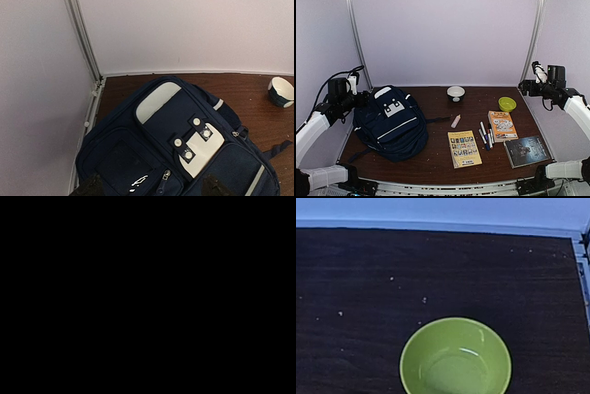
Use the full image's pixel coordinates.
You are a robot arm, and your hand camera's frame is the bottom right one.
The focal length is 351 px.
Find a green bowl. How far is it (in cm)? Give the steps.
Pixel: (455, 367)
Endpoints: (399, 368), (511, 368)
Apparent size = 511 - 399 = 112 px
Physical size: about 11.4 cm
Distance = focal length * physical size / apparent size = 351 * 11.4 / 112 = 35.7 cm
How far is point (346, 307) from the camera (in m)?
0.46
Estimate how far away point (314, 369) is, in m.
0.40
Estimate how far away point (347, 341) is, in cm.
42.4
